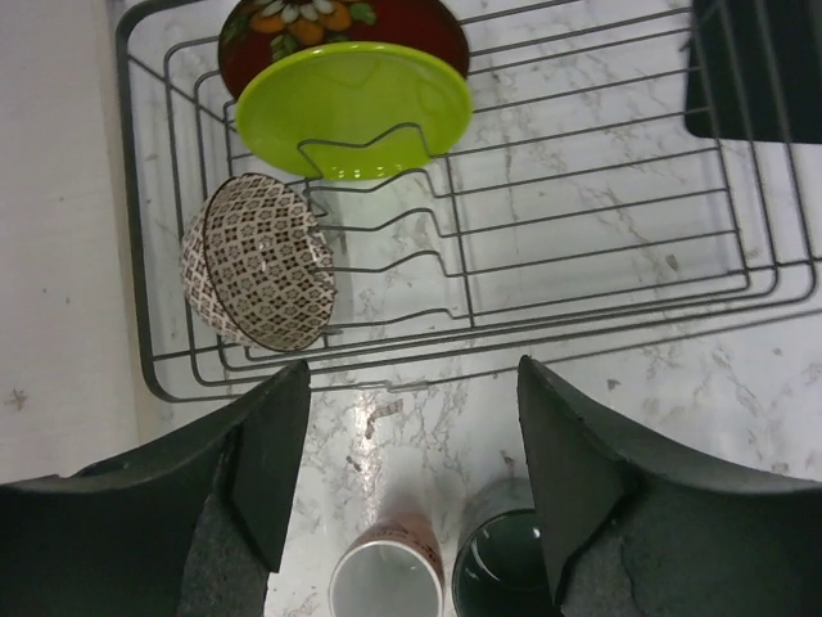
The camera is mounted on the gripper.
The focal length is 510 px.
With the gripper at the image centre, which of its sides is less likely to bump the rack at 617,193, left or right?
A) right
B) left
B)
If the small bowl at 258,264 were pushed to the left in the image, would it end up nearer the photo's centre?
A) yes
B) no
B)
